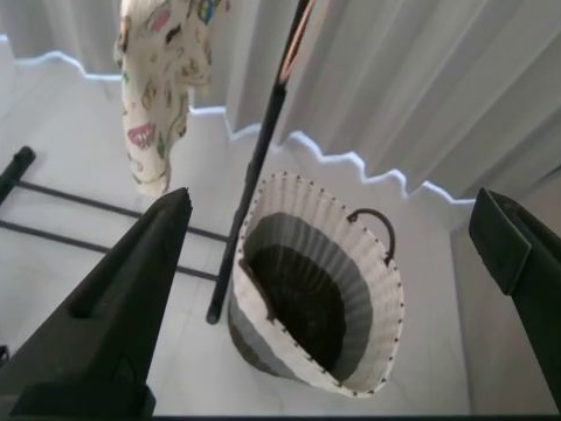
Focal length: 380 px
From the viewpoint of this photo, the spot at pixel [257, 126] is 154.8 cm away.
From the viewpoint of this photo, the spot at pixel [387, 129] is 142.7 cm away.
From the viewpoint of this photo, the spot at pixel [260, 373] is 111.4 cm away.
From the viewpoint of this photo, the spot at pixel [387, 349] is 81.1 cm away.
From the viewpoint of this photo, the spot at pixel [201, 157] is 144.2 cm away.
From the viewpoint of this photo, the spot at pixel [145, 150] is 58.9 cm away.
